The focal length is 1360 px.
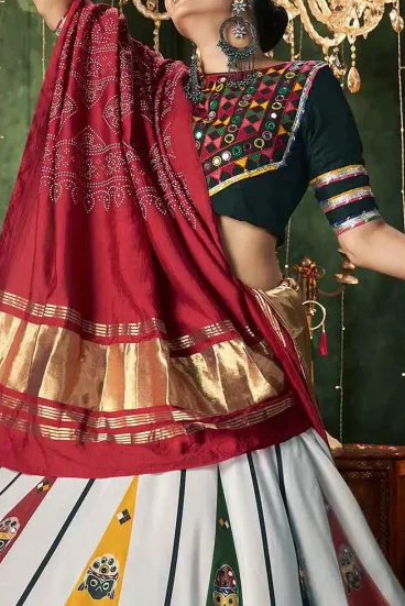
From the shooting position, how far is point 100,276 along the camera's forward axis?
2216mm

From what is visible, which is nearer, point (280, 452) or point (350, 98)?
point (280, 452)

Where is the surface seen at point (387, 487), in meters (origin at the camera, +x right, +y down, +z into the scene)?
(0.68, 0.68, 4.98)

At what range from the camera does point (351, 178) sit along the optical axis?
229cm

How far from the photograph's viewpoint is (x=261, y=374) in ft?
7.07

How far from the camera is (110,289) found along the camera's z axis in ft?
7.23

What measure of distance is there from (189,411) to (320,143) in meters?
0.51

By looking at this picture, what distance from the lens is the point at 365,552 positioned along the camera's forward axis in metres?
2.23

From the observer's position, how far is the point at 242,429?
215 cm

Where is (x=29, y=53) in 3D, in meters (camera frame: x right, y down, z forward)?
(-0.70, -1.00, 5.47)

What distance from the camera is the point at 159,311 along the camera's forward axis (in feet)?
7.14

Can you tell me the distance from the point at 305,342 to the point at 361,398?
11.0ft

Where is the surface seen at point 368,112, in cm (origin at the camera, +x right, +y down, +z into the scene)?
(68, -78, 570)

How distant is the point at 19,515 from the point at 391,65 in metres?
3.87

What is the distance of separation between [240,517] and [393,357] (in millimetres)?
3550

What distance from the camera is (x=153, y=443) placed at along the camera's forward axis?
2115 millimetres

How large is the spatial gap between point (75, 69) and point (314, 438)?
2.43 feet

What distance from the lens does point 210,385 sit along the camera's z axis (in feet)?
7.06

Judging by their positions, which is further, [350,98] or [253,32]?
[350,98]

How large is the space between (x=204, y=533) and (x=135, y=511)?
11 cm

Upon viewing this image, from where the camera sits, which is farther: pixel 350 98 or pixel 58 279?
pixel 350 98
